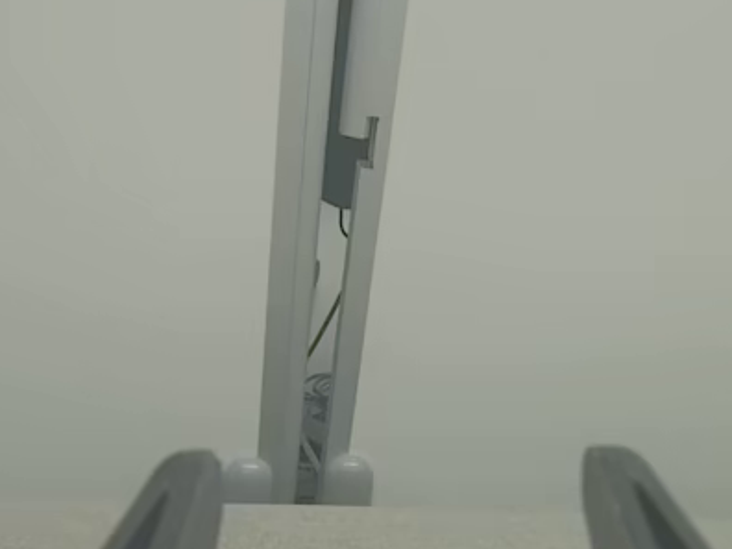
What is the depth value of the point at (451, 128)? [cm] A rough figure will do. 64 cm
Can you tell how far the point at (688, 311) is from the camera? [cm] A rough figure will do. 69 cm
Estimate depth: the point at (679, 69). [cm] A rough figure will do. 65 cm
